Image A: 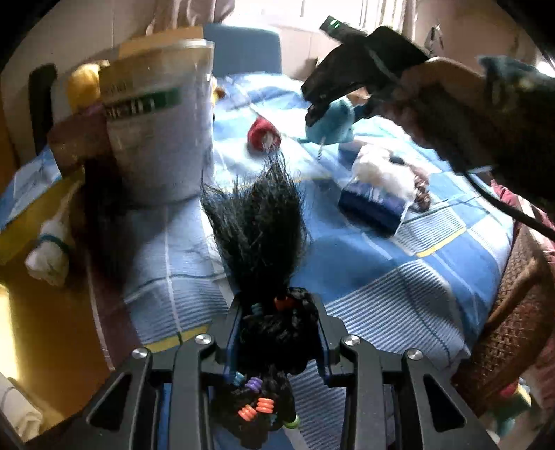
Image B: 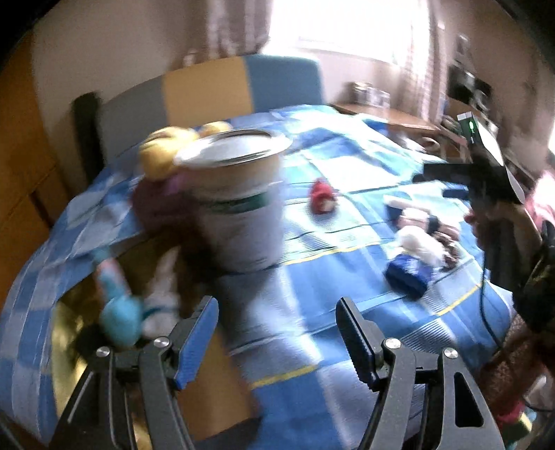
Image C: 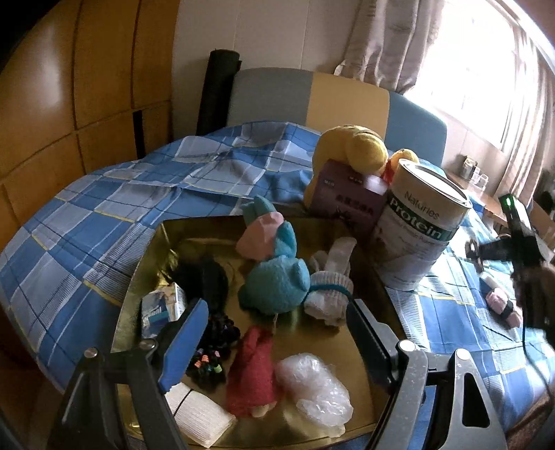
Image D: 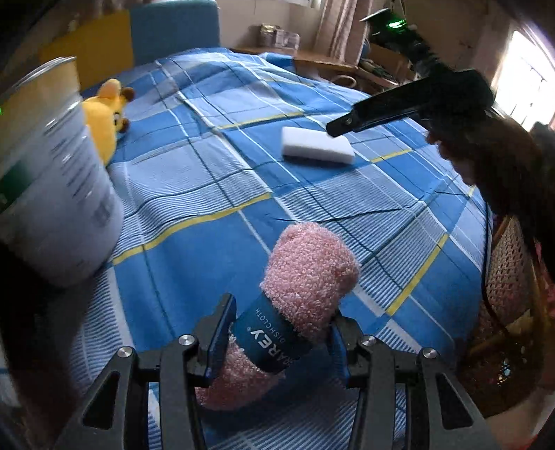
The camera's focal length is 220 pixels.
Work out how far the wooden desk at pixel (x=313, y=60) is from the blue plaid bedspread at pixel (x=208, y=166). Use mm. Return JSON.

{"answer_mm": 892}

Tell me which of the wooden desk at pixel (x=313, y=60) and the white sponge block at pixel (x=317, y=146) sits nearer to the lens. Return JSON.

{"answer": "white sponge block"}

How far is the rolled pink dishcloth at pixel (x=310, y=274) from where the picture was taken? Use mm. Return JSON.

{"answer_mm": 97}

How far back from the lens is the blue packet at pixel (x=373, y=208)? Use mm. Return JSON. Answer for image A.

{"answer_mm": 209}

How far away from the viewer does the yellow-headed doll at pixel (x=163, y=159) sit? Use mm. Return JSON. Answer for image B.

{"answer_mm": 232}

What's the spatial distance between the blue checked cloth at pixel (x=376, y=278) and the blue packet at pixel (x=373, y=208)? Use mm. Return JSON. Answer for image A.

{"answer_mm": 81}

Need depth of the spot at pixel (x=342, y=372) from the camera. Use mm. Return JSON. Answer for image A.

{"answer_mm": 60}

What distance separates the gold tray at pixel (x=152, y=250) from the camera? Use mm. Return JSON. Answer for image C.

{"answer_mm": 248}

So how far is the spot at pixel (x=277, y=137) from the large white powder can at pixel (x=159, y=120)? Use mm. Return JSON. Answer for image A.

{"answer_mm": 210}

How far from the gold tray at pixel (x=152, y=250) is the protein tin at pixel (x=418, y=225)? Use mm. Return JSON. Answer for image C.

{"answer_mm": 343}

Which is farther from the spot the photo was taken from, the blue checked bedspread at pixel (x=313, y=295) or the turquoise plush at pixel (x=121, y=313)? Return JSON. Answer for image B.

{"answer": "blue checked bedspread"}

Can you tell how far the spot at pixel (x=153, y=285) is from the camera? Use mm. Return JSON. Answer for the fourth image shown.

{"answer_mm": 140}

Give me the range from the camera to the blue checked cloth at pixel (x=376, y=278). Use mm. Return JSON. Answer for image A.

{"answer_mm": 160}

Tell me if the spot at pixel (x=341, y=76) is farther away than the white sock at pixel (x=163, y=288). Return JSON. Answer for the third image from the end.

{"answer": true}

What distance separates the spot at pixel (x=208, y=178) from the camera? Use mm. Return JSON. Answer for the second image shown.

{"answer_mm": 194}

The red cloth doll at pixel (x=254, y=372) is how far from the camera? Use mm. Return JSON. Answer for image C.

{"answer_mm": 145}

